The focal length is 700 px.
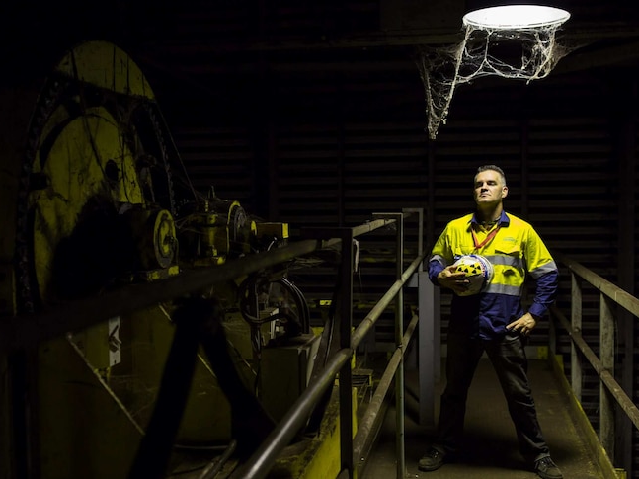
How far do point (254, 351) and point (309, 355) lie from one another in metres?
0.81

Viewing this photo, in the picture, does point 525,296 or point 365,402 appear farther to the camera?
point 525,296

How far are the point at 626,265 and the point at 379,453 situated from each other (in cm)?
397

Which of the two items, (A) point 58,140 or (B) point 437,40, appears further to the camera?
(B) point 437,40

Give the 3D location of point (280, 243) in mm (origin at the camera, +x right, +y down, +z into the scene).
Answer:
(-240, 25, 4347)

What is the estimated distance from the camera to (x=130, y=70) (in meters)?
3.60

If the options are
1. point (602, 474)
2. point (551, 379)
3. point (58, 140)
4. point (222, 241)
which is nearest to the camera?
point (58, 140)

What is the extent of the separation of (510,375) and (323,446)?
1.60m

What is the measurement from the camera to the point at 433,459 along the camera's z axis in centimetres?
477

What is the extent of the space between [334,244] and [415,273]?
296cm

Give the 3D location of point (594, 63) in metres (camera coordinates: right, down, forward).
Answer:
(2.50, -1.60, 6.28)

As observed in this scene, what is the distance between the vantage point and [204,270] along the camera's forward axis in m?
1.36

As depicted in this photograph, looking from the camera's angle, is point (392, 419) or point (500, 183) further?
point (392, 419)

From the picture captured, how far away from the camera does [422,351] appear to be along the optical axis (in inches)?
218

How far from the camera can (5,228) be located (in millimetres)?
2435

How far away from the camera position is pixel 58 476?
284 cm

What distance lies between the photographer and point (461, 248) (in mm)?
4795

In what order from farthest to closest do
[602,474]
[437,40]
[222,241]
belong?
[437,40] → [602,474] → [222,241]

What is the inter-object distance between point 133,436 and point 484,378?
470 centimetres

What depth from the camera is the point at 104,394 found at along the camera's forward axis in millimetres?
2899

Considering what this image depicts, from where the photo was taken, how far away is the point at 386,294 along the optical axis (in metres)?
3.46

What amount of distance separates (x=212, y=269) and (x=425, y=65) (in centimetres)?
559

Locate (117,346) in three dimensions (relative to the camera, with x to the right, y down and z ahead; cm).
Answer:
(-92, 49, 320)
